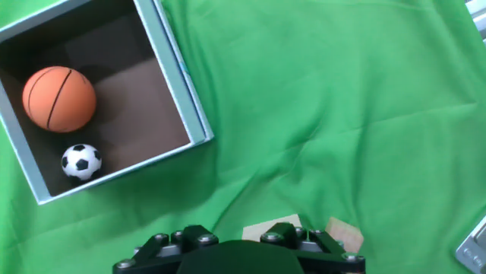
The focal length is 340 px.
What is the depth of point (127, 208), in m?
0.361
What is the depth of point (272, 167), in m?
0.351
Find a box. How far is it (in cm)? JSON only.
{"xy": [103, 37], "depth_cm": 34.7}
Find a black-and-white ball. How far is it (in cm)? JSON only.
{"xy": [81, 157], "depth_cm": 32.4}
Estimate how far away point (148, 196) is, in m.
0.359
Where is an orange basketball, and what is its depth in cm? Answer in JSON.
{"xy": [59, 97], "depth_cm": 29.7}
